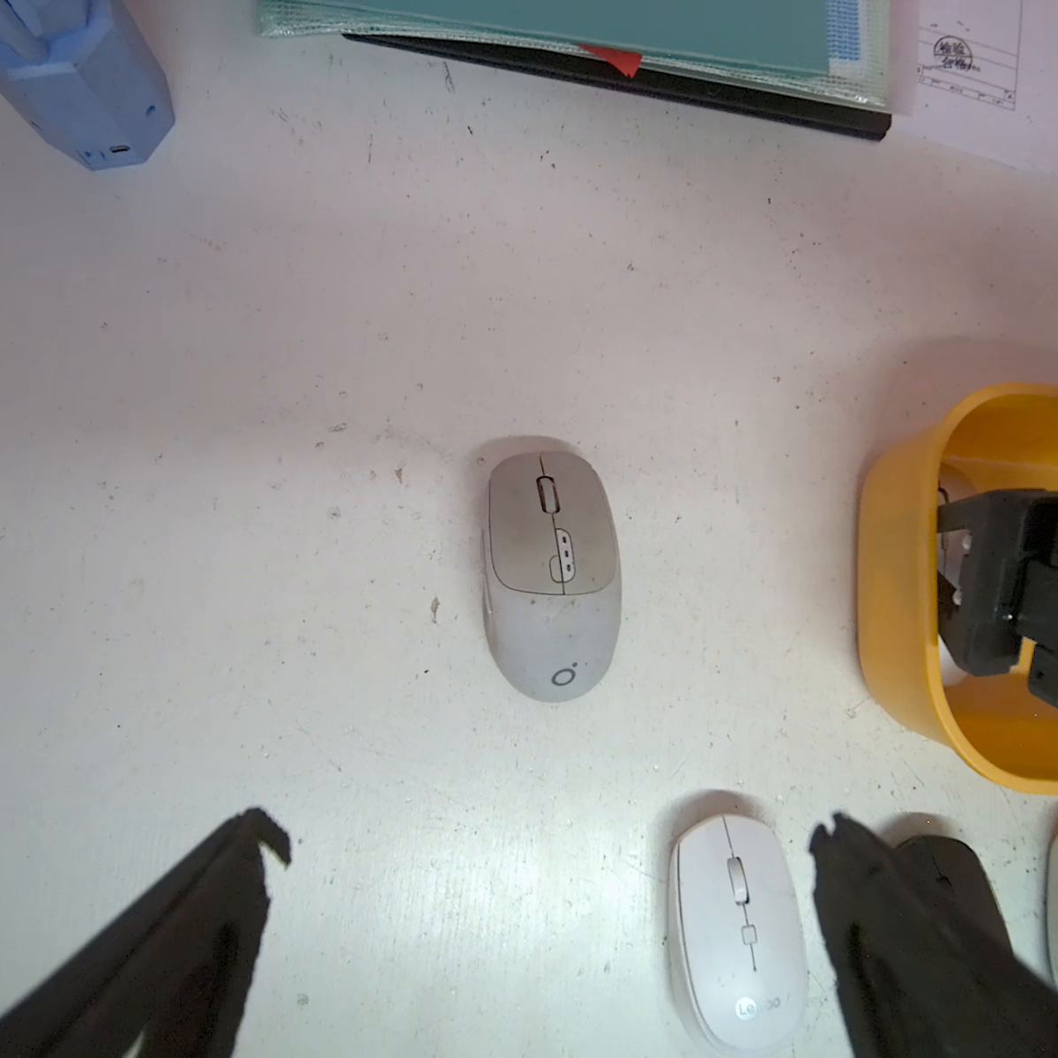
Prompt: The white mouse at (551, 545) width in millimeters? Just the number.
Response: 60

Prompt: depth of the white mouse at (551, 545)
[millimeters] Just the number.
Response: 258

